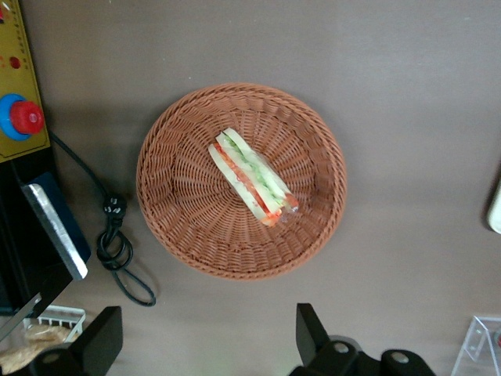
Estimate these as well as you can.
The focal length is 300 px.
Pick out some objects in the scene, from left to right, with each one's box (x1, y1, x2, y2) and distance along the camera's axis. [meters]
- white object: [23, 305, 86, 342], 0.574 m
- black power cable: [49, 131, 156, 306], 0.462 m
- brown wicker basket: [136, 83, 346, 280], 0.477 m
- wrapped sandwich: [208, 128, 298, 226], 0.355 m

